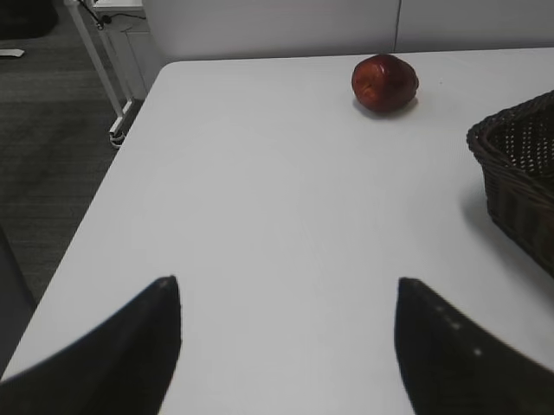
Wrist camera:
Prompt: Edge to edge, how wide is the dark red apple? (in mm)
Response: Around 79 mm across.

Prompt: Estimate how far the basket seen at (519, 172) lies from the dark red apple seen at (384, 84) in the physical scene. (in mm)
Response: I get 225 mm.

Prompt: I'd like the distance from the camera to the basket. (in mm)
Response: Somewhere near 354 mm.

